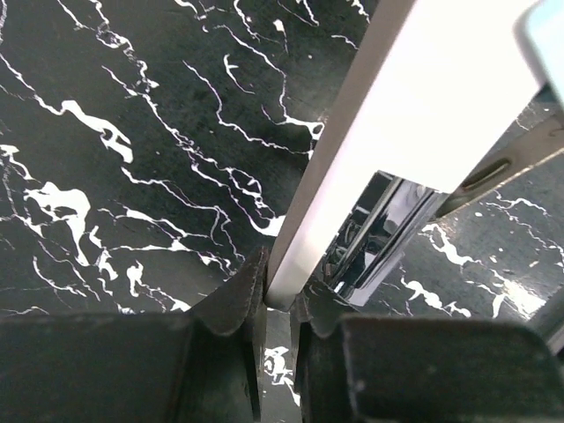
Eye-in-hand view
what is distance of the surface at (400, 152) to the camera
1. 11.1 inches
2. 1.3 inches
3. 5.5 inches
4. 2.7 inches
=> 4
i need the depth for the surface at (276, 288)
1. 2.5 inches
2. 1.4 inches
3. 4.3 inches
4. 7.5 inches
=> 3
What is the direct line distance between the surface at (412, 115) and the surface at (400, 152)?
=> 0.3 inches
